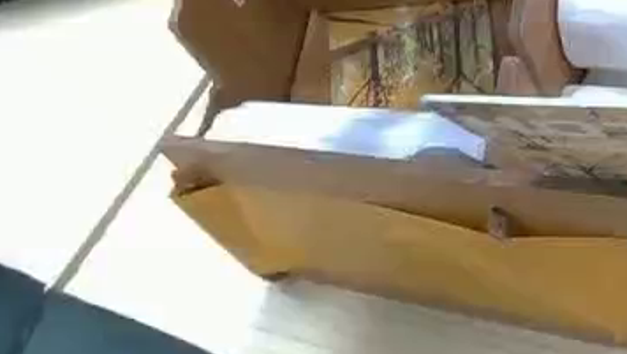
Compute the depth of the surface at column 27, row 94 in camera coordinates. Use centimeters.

40.5 cm.

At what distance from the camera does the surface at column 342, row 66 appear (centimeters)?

22.6 cm.

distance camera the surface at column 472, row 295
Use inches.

7.5 in.

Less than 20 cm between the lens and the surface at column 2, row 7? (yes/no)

No.

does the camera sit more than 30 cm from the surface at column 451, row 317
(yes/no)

No.

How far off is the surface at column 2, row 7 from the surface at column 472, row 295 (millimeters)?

397 mm.

